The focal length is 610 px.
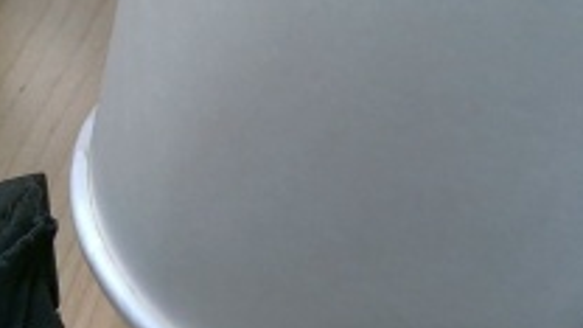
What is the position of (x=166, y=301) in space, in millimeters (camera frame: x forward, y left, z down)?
(78, 16, 18)

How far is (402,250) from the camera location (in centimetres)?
6.3

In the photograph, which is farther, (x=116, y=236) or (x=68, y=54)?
(x=68, y=54)

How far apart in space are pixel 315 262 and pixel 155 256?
22 mm

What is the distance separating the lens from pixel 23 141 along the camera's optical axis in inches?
7.31

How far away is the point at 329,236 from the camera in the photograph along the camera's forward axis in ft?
0.210

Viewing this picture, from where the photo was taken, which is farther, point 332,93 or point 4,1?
point 4,1

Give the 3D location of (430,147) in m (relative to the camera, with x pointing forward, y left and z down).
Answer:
(0.057, -0.013, -0.001)

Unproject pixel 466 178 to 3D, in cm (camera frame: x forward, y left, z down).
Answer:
(5.9, -1.6, 0.1)

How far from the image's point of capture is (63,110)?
19.6 centimetres

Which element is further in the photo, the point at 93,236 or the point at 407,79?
the point at 93,236

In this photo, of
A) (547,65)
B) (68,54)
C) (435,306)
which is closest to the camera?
(547,65)

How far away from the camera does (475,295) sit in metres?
0.066

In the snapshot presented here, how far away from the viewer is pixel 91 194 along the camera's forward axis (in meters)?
0.086

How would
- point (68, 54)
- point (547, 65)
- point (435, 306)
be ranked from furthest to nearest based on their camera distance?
point (68, 54), point (435, 306), point (547, 65)

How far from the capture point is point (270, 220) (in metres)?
0.065

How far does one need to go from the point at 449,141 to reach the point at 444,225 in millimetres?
12

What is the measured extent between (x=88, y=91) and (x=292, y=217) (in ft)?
0.518

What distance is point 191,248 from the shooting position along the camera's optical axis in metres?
0.072

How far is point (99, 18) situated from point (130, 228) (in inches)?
6.33

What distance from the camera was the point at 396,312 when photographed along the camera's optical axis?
6.7 centimetres

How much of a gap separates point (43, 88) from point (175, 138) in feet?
0.485
